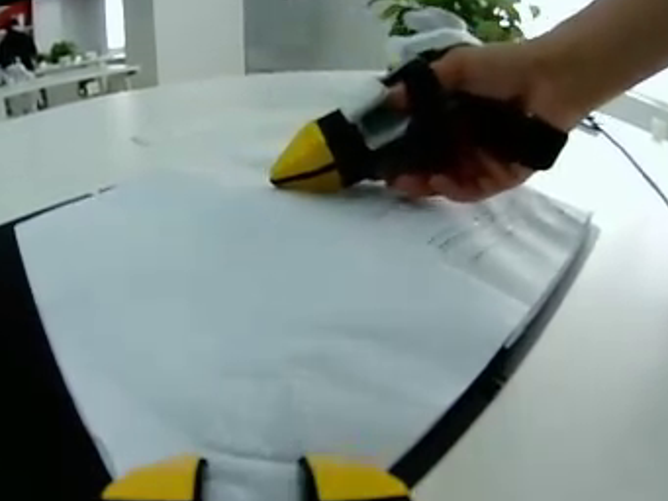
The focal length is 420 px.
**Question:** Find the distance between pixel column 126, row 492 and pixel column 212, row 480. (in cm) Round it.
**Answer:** 3

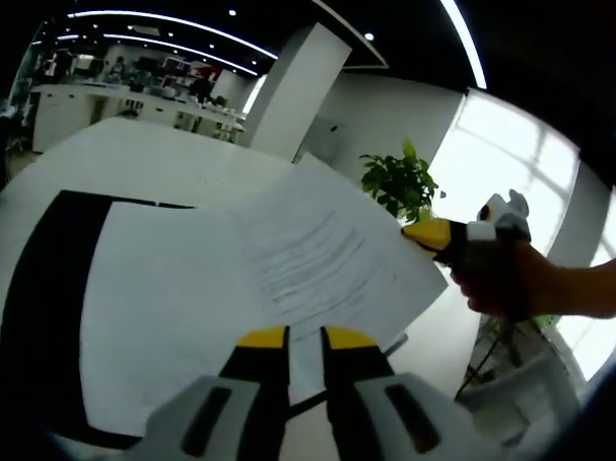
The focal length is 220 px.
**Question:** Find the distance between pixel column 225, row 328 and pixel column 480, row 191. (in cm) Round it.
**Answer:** 262

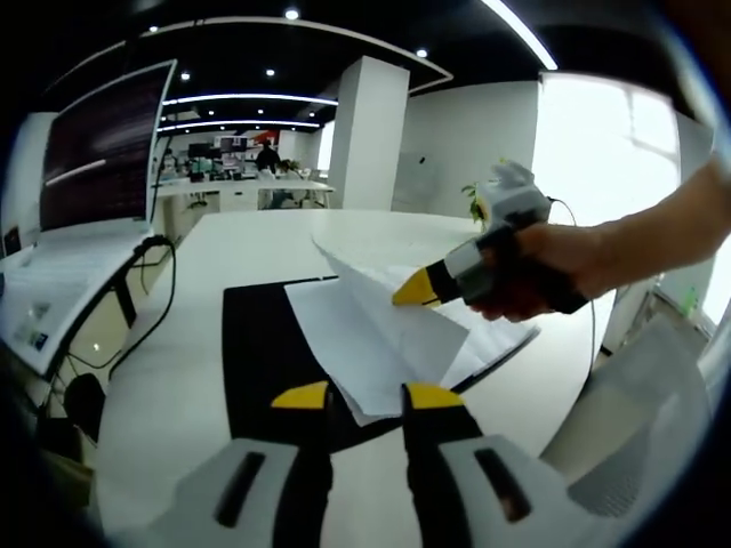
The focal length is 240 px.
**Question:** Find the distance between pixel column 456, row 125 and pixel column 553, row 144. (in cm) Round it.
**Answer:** 150

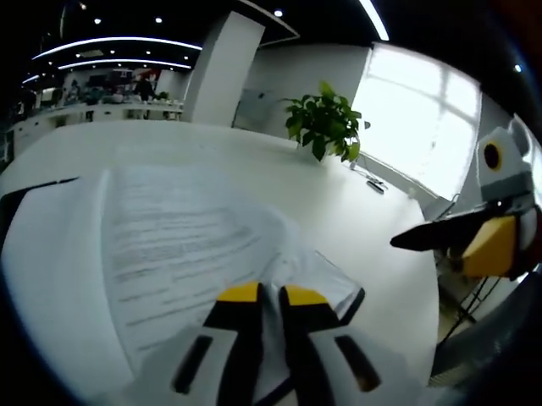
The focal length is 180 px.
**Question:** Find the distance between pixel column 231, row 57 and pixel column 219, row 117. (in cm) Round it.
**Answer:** 104

